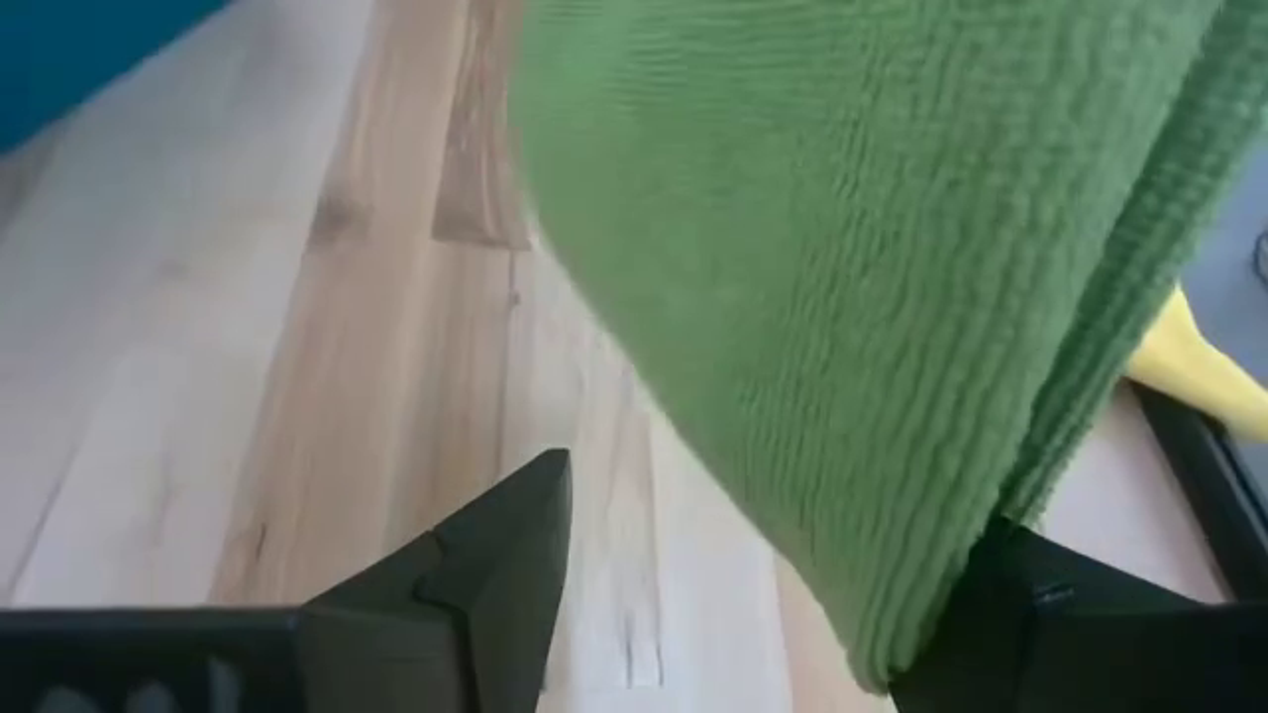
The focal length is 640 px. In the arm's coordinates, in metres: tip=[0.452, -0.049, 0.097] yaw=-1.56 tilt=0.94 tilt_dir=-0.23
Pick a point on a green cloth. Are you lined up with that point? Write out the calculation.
Green cloth: pixel (878, 191)
Going straight down, the gripper lands at: (699, 468)
Error right in the picture ≈ 0.002 m
Error up in the picture ≈ 0.016 m
Picture right, in the arm's axes = (cos(yaw), sin(yaw)) = (cos(-1.56), sin(-1.56)) = (0.011, -1.000)
Picture up, in the arm's axes = (-sin(yaw), cos(yaw)) = (1.000, 0.011)
Move = error right × picture right + error up × picture up = 0.002 × (0.011, -1.000) + 0.016 × (1.000, 0.011) = (0.016, -0.002) m
Goal = tip + move = (0.452, -0.049) + (0.016, -0.002) = (0.468, -0.051) m
Distance to move = √(0.016² + (-0.002)²) = 0.016 m
Lined up (within 0.02 m)? 0.016 < 0.02, so yes
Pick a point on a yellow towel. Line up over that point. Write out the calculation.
Yellow towel: pixel (1177, 365)
Going straight down, the gripper lands at: (699, 468)
Error right in the picture ≈ 0.287 m
Error up in the picture ≈ 0.116 m
Picture right, in the arm's axes = (cos(yaw), sin(yaw)) = (cos(-1.56), sin(-1.56)) = (0.011, -1.000)
Picture up, in the arm's axes = (-sin(yaw), cos(yaw)) = (1.000, 0.011)
Move = error right × picture right + error up × picture up = 0.287 × (0.011, -1.000) + 0.116 × (1.000, 0.011) = (0.119, -0.286) m
Goal = tip + move = (0.452, -0.049) + (0.119, -0.286) = (0.571, -0.335) m
Distance to move = √(0.119² + (-0.286)²) = 0.310 m
Lined up already (within 0.02 m)? 0.310 ≥ 0.02, so no
